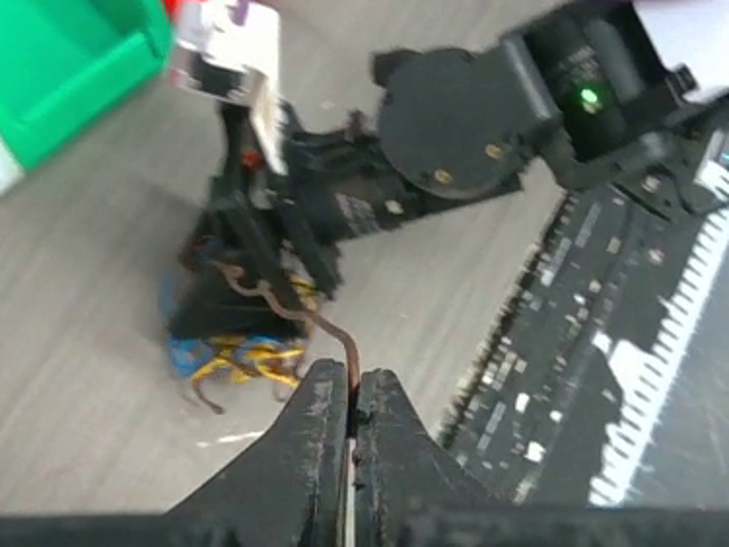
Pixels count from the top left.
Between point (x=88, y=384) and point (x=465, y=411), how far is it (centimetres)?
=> 24.1cm
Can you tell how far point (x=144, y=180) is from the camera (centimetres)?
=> 52.6cm
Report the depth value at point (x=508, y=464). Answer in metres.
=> 0.559m
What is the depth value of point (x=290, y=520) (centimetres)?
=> 7.7cm
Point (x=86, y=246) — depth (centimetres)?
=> 50.6cm
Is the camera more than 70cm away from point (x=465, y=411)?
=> no
